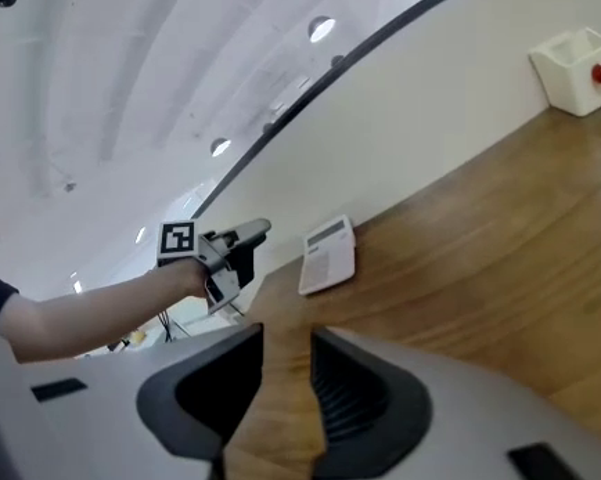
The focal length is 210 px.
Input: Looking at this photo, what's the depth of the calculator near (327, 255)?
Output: 15.5 inches
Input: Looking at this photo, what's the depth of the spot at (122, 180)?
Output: 129.3 inches
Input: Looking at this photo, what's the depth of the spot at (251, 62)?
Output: 136.3 inches
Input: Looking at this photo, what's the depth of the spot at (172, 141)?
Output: 160.4 inches
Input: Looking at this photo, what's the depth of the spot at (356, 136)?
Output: 13.6 inches
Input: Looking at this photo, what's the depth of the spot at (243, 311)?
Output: 29.9 inches
